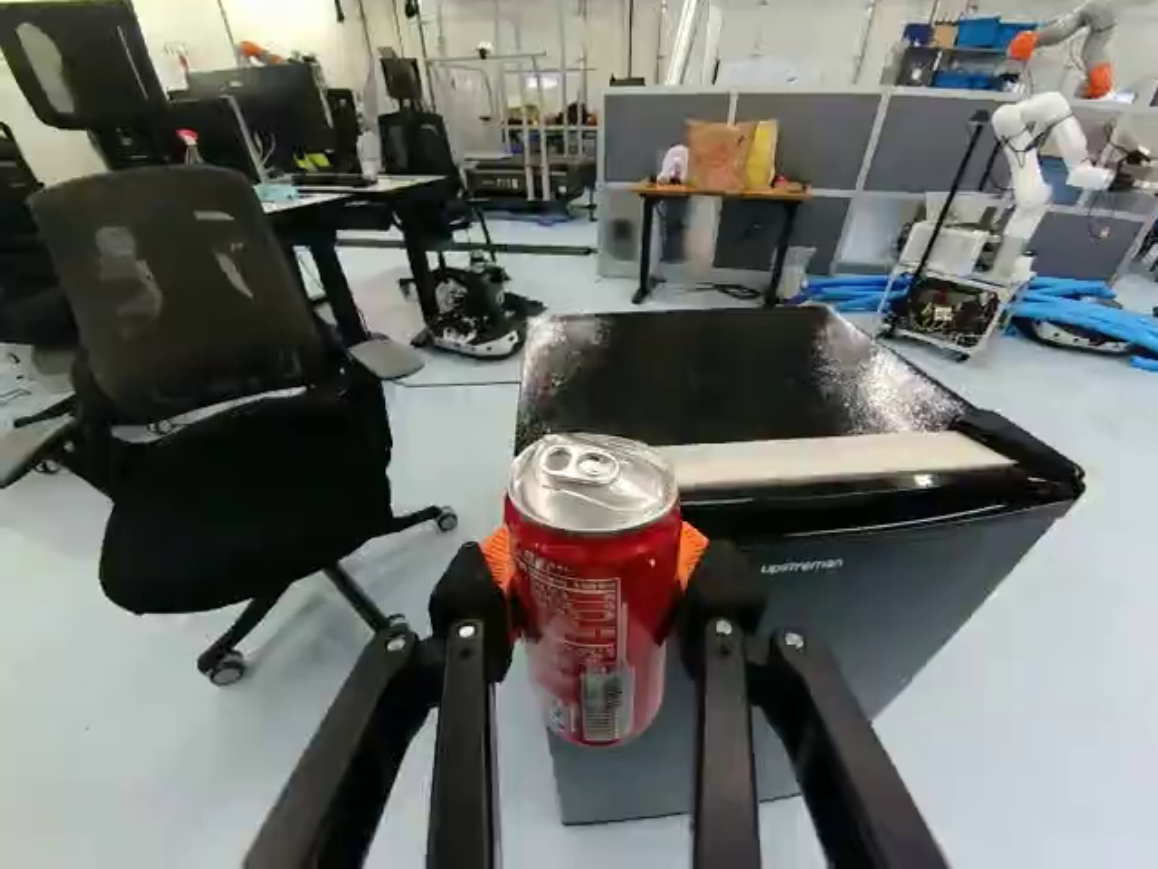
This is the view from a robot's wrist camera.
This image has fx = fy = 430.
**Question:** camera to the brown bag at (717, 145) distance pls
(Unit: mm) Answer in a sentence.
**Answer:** The camera is separated from the brown bag at (717, 145) by 2234 millimeters.

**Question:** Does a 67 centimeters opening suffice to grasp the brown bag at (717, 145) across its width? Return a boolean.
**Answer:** true

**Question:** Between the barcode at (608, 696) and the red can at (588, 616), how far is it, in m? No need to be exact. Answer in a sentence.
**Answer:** The real-world distance between the red can at (588, 616) and the barcode at (608, 696) is approximately 0.04 meters.

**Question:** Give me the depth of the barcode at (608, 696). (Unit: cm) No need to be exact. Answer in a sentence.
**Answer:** From the lens, the barcode at (608, 696) is about 15 centimeters away.

